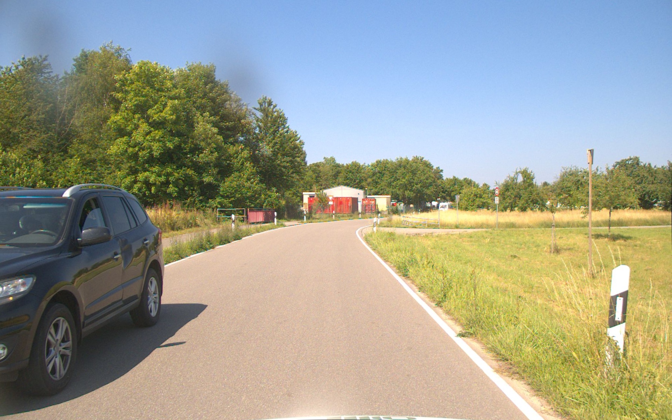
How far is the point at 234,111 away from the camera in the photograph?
184 ft

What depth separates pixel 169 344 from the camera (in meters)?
6.22

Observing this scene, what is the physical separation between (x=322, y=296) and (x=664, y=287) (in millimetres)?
10694

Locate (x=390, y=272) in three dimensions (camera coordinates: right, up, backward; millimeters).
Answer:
(1163, -1494, -13476)

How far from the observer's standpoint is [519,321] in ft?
21.5

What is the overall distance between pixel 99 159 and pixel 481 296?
44.1 metres

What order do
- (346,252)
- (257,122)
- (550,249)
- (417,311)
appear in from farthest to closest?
1. (257,122)
2. (550,249)
3. (346,252)
4. (417,311)

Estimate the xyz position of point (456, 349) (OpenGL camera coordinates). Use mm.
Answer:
(1252, -1481, -6144)

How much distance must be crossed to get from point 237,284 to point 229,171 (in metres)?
38.7

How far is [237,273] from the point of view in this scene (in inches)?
512

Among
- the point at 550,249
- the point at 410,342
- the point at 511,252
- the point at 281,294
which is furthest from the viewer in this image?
the point at 550,249

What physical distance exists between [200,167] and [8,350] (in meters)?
45.1

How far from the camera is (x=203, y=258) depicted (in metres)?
17.0

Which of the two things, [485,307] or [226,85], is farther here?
[226,85]

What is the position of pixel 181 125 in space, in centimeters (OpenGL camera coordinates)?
(-1342, 644, -4734)

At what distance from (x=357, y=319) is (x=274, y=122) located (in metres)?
56.8

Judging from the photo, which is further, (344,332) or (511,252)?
(511,252)

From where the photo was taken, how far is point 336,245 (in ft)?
77.0

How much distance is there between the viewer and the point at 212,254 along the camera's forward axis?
18356 millimetres

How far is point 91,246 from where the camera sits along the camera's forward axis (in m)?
5.88

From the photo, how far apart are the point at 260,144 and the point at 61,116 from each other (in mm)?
18640

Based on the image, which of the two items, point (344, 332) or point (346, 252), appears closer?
point (344, 332)

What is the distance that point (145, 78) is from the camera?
4500cm
